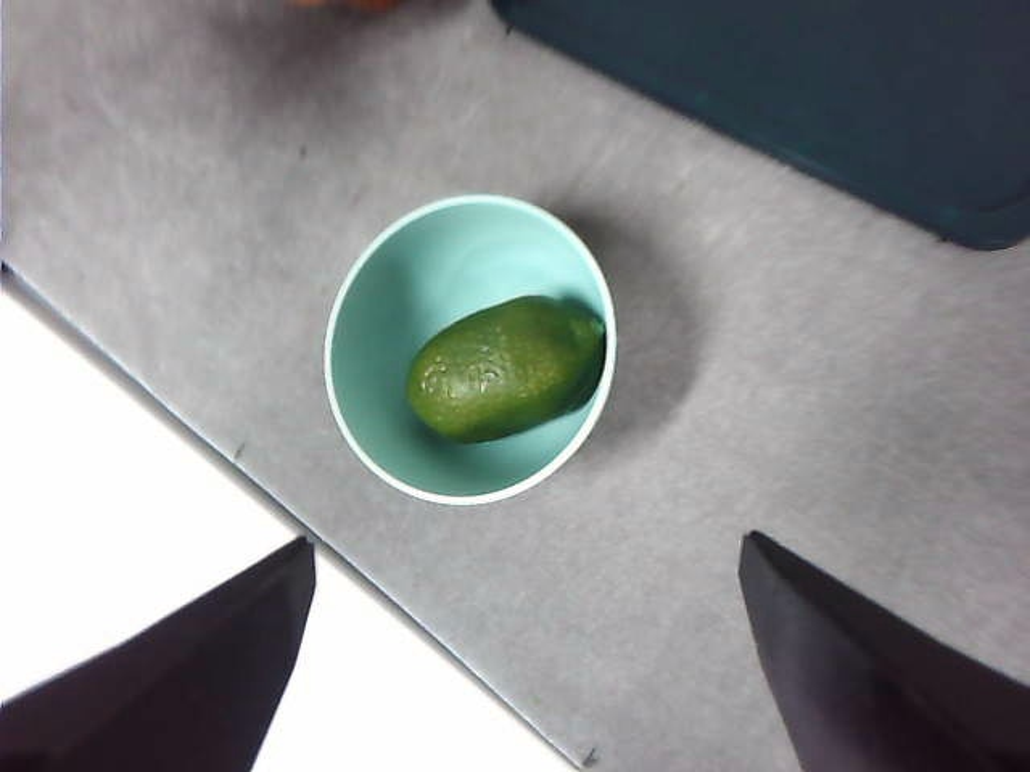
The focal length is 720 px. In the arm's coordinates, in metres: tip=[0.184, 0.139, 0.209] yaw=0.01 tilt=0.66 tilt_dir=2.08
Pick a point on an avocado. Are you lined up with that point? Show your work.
Avocado: at (502, 367)
Spot straight below the gripper: (688, 544)
Error right in the picture ≈ -0.056 m
Error up in the picture ≈ 0.064 m
Picture right, in the arm's axes = (cos(yaw), sin(yaw)) = (cos(0.01), sin(0.01)) = (1.000, 0.010)
Picture up, in the arm's axes = (-sin(yaw), cos(yaw)) = (-0.010, 1.000)
Move = error right * picture right + error up * picture up = -0.056 * (1.000, 0.010) + 0.064 * (-0.010, 1.000) = (-0.057, 0.063) m
Target = tip + move = (0.184, 0.139) + (-0.057, 0.063) = (0.127, 0.202) m
Length of the move = sqrt((-0.057)^2 + 0.063^2) = 0.085 m
Lined up (within 0.02 m)? 0.085 >= 0.02, so no
